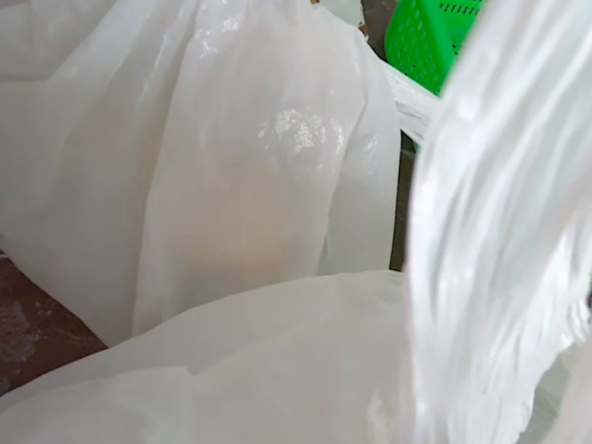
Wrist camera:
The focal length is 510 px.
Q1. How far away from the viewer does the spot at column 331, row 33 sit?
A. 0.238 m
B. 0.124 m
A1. A.

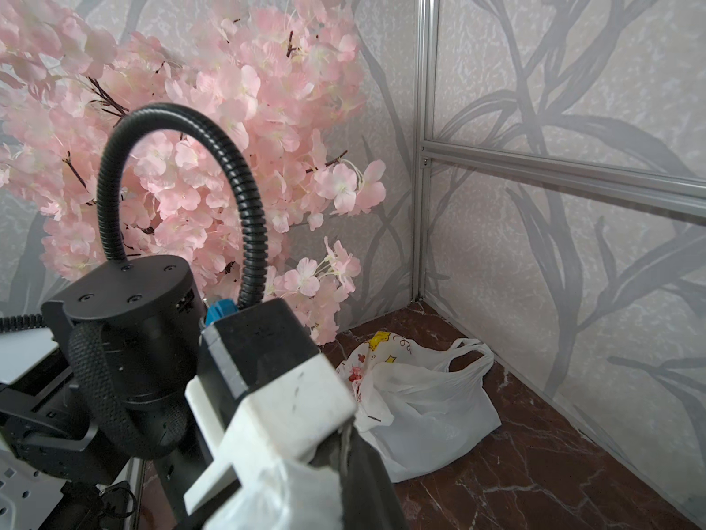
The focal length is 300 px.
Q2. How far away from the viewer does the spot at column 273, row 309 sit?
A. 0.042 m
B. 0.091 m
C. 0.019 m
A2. B.

